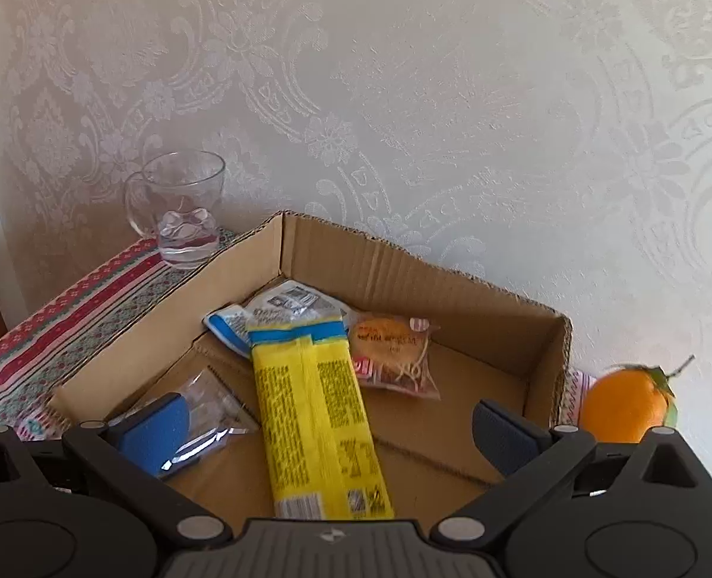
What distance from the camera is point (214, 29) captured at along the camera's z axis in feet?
1.117

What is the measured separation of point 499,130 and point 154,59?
342 mm

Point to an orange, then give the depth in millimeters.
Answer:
[626,407], 273 millimeters

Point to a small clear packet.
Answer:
[208, 407]

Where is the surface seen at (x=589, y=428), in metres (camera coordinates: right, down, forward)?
(0.180, 0.105, 0.294)

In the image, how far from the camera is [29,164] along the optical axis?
0.558 m

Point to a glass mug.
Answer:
(181, 211)

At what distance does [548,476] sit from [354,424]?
0.667ft

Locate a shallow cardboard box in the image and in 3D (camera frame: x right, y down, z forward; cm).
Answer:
[323, 253], at (-2.6, -3.0, 36.7)

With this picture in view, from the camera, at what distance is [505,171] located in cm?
31.6

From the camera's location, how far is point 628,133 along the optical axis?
0.262 meters

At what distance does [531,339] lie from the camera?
12.63 inches

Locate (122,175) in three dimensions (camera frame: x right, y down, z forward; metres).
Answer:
(-0.285, -0.142, 0.480)

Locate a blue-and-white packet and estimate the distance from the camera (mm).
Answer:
(282, 306), 349 mm

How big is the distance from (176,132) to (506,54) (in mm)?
329

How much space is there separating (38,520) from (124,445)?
0.145 feet

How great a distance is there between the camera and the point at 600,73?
25.0cm

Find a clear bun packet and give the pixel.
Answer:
(395, 353)

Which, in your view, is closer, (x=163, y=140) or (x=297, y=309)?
(x=297, y=309)

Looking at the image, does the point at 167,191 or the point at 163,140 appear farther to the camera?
the point at 163,140

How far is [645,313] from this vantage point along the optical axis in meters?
0.317

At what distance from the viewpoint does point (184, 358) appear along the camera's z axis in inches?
11.98

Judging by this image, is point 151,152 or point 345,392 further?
point 151,152
